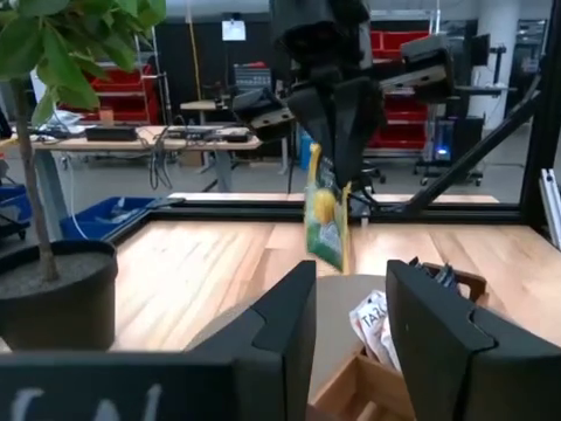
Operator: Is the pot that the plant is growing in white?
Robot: No, it's black.
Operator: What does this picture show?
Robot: A robot arm holds a green and yellow packet above a wooden table in a workshop, seen from between the dark fingers of another gripper.
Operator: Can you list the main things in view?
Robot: A potted plant, robot grippers, a green and yellow packet, white packets, a wooden box, a light wood table, and desks and red shelving in the background.
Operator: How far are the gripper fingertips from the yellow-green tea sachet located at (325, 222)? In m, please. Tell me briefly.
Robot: Distance is 0.14 meters.
